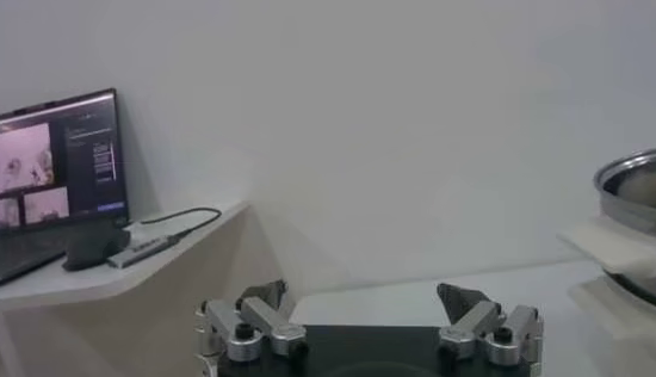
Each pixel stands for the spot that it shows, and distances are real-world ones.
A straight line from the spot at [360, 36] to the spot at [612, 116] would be 42.5 centimeters long.
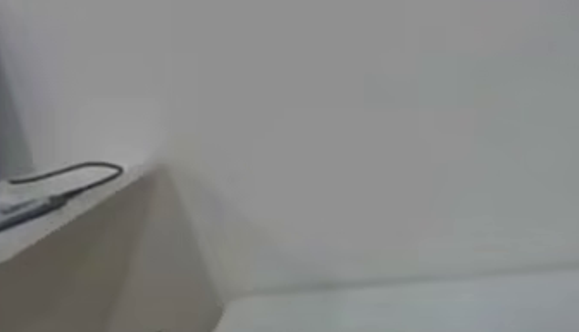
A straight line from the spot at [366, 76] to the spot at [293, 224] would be 20.3 centimeters long.
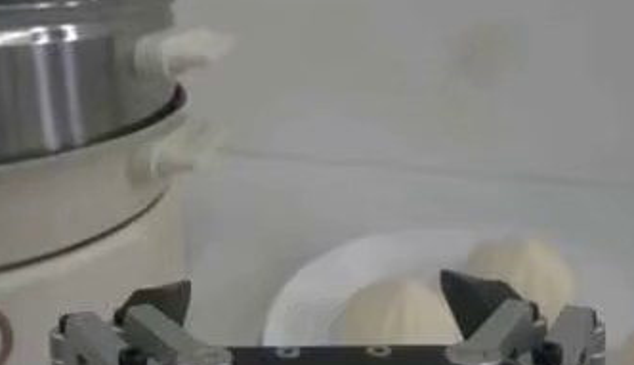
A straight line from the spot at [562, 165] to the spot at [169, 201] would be 48.6 centimeters long.
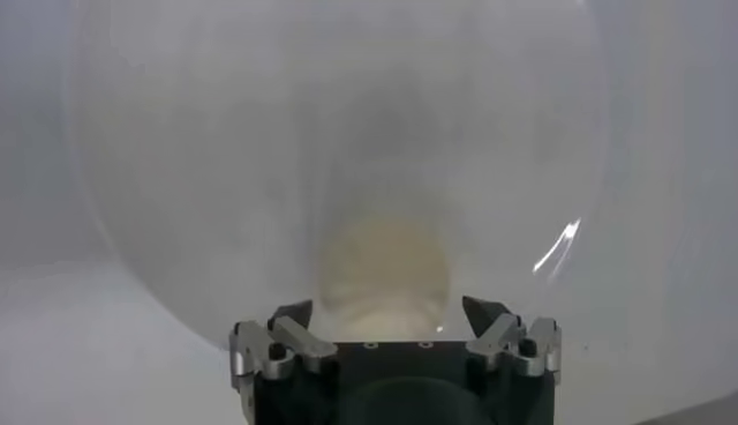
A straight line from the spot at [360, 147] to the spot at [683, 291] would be 32.0 centimeters long.
